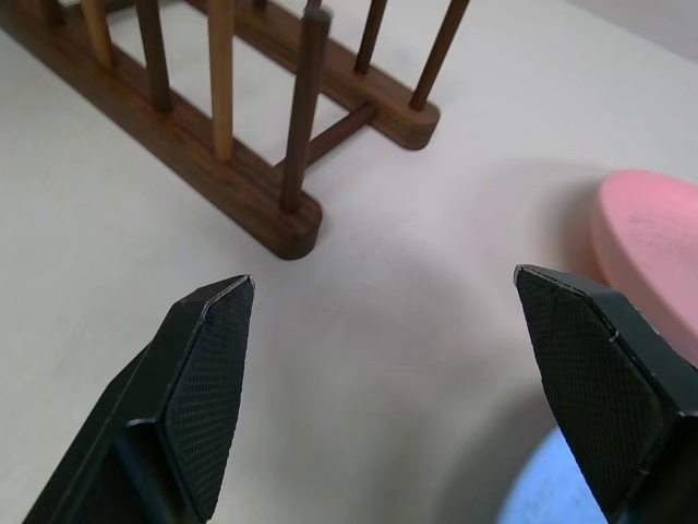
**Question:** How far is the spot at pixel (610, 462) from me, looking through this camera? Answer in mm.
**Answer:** 68 mm

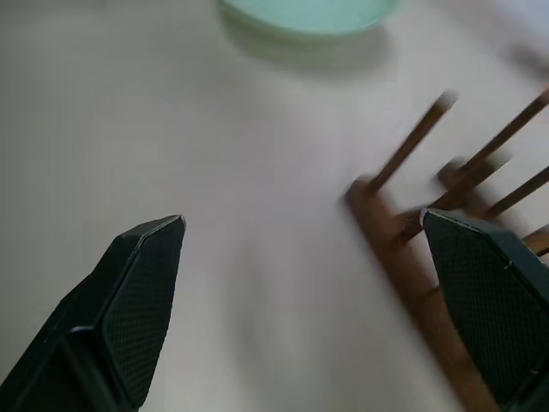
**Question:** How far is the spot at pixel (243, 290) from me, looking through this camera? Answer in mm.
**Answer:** 181 mm

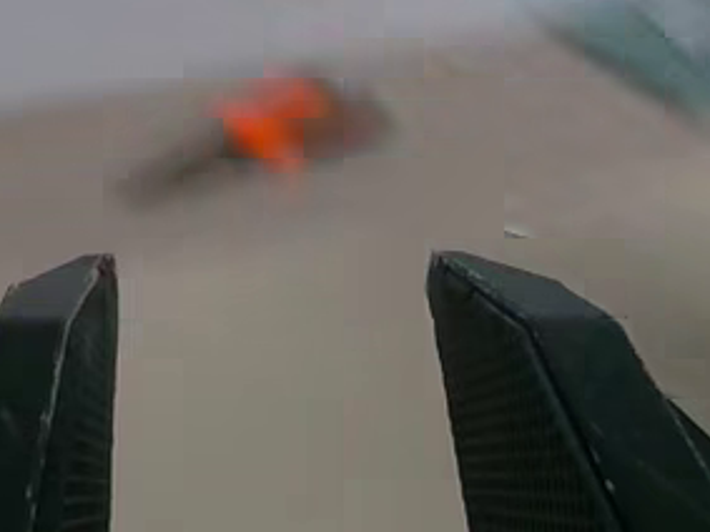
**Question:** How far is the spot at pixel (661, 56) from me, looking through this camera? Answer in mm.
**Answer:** 631 mm

